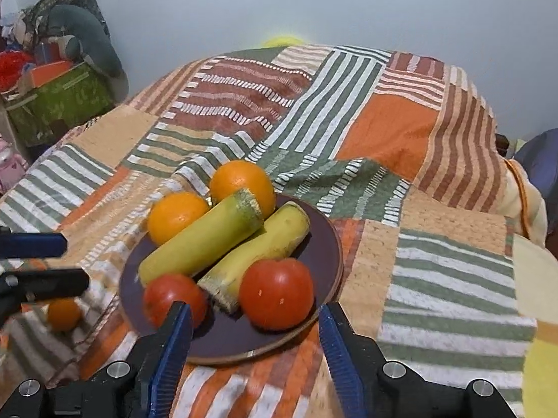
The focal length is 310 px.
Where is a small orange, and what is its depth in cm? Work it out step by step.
Position in the image: (176, 211)
Edge pixels: (148, 231), (197, 195)
Span in pixels = sqrt((197 - 148)^2 + (231 - 195)^2) = 61 px
Actual span ≈ 5.7 cm
Depth = focal length * actual span / span in pixels = 310 * 5.7 / 61 = 29.0 cm
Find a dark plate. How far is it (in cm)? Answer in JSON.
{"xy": [224, 338], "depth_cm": 21.4}
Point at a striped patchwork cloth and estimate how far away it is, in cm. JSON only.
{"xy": [382, 138], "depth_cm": 36.9}
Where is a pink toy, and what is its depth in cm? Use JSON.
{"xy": [8, 163], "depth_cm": 75.5}
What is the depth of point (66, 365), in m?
0.210
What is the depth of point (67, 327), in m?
0.237
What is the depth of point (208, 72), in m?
0.499
